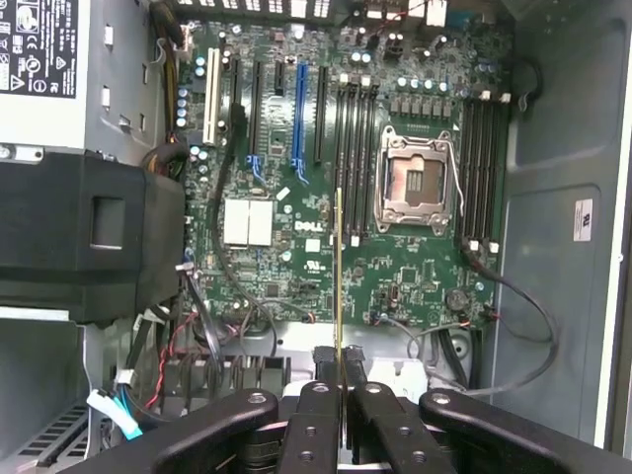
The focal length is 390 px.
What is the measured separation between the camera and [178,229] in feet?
1.089

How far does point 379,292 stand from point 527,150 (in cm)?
19.2

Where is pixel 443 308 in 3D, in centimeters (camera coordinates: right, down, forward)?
(12.9, 6.7, 38.9)

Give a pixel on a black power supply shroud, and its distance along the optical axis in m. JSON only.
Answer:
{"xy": [89, 237], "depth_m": 0.227}

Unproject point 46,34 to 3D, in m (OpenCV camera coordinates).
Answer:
(-0.151, -0.118, 0.217)

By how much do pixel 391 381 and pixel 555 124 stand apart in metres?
0.251

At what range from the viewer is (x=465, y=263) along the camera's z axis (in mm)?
388

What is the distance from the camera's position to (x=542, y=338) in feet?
1.042

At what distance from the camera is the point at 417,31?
0.368 metres

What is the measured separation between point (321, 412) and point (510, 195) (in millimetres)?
351

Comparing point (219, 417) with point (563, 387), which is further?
point (563, 387)

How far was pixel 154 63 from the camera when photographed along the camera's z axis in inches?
12.58

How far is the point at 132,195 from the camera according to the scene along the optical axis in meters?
0.246

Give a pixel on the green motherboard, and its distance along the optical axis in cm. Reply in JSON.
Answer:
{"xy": [296, 247], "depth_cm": 37.7}

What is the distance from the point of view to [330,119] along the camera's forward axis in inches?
14.65

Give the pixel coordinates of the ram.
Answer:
[339,276]

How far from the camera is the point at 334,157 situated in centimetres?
37.3

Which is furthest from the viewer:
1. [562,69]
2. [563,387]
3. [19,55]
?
[562,69]

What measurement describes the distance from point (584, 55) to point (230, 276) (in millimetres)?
340

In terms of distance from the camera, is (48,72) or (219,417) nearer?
(219,417)
